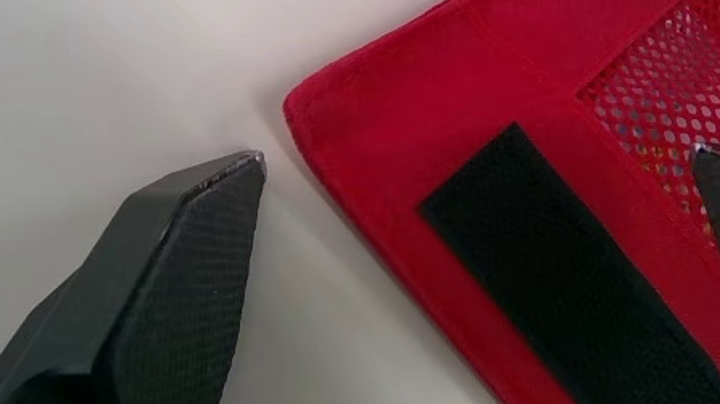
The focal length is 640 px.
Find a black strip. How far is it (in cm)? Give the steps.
Position in the image: (603, 332)
Opposite edges: (564, 385), (664, 304)
Size in pixels = √((664 - 564)² + (385 - 304)²) = 129 px
True size ≈ 2.2 cm
Depth = focal length · true size / size in pixels = 640 · 2.2 / 129 = 10.9 cm
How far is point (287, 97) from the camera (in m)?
0.104
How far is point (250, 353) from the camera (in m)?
0.089
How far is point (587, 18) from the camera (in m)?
0.135
